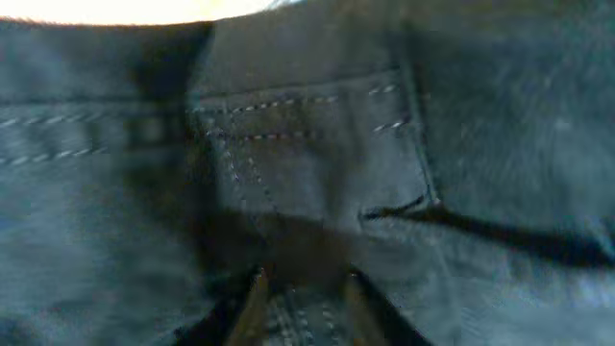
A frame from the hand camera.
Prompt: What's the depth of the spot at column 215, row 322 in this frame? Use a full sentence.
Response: The range from the camera to the spot at column 215, row 322 is 61 mm.

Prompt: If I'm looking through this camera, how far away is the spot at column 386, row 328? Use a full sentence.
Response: Along the camera's viewing axis, the spot at column 386, row 328 is 60 mm out.

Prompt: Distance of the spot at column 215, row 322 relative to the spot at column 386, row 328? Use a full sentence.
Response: Measured point to point, the spot at column 386, row 328 and the spot at column 215, row 322 are 33 mm apart.

